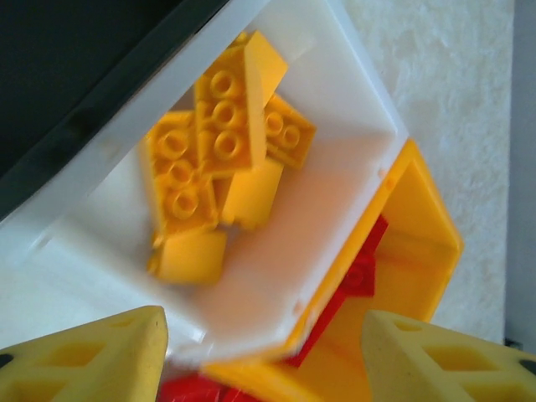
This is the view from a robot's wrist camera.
Input: In image coordinates, is the white bin located at (368, 100) located right or left of the yellow bricks located at (222, 126)?
Output: right
Input: Tell me whether the yellow bricks located at (222, 126) is left or right of the black bin located at (67, 50) in the image.
Output: right
Input: Would the fingertips end up short of the white bin located at (368, 100) if the gripper moved forward exactly 0.081 m?
Output: yep
Input: Determine whether the black bin located at (67, 50) is down or up from the yellow bricks located at (222, 126) in the image.
Output: up
